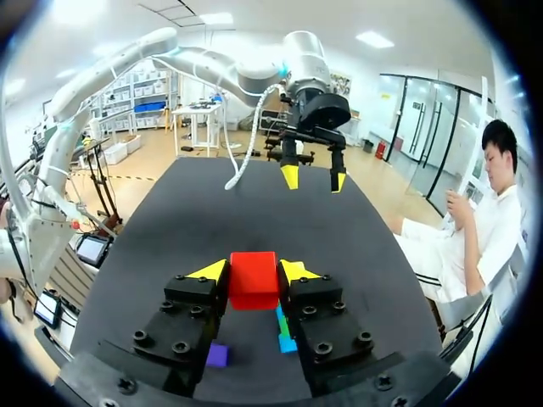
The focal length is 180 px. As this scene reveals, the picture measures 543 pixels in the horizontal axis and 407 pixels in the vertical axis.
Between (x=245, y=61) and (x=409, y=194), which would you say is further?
(x=409, y=194)

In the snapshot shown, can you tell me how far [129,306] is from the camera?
7.35 inches

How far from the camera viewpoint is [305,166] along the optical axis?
2.186 ft

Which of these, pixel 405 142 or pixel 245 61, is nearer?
pixel 245 61

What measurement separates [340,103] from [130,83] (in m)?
5.170

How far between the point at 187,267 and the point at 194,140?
2.865m

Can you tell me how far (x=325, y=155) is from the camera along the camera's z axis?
10.551ft

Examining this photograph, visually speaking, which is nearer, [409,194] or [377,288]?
[377,288]

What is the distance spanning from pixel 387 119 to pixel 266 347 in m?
5.079

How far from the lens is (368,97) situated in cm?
358.3

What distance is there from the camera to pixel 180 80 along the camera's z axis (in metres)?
3.293

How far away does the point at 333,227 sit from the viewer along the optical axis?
1.315ft

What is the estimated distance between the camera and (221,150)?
9.100 feet

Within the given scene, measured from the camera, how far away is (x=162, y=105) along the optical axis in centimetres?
342.3

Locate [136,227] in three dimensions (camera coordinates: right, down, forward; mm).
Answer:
(-275, 67, 326)

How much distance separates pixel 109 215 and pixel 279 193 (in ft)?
5.174

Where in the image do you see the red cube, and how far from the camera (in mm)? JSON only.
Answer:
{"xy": [253, 278], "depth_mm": 96}

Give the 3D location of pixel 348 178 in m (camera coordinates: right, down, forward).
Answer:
(0.343, -0.074, 0.638)
